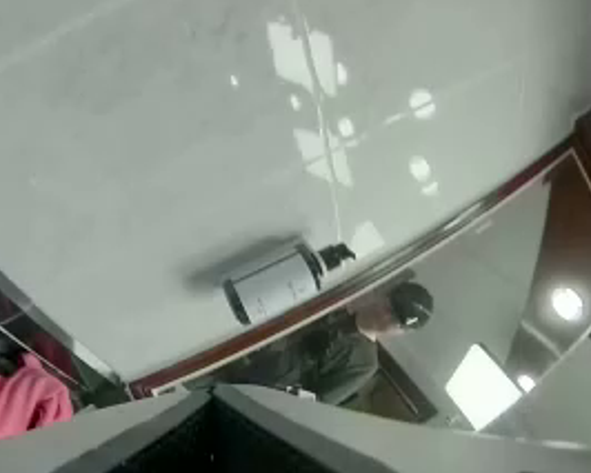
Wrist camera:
Measured in 3D, the distance from pixel (316, 103) to pixel (356, 280) is 30.3 centimeters.
Of pixel (467, 323) and pixel (316, 103), the camera is farther from pixel (467, 323).
The range from the camera to pixel (372, 54) is 33.4 centimeters.
From the lens, pixel (356, 280) is about 54.9 centimeters away.
